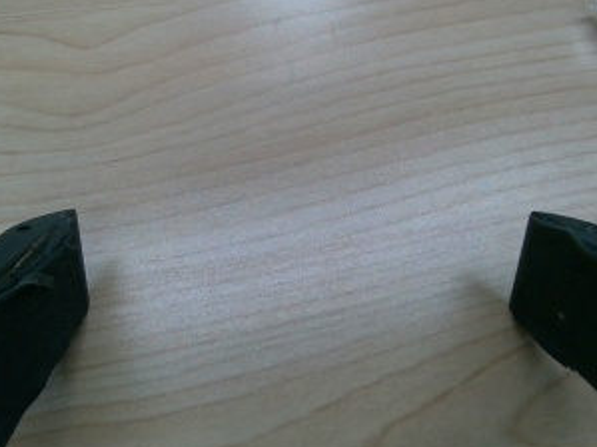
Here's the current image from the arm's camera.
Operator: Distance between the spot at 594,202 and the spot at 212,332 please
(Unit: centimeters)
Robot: 9.6 cm
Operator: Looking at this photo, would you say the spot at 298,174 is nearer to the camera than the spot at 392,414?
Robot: no
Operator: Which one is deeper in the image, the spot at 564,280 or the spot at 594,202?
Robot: the spot at 594,202
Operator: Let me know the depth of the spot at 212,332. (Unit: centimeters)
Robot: 9.1 cm
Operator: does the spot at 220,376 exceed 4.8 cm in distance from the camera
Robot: yes
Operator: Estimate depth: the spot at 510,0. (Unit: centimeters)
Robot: 14.0 cm
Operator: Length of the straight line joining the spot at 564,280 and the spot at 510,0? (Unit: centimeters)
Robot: 10.5 cm
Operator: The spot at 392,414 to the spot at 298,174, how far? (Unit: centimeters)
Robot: 5.7 cm
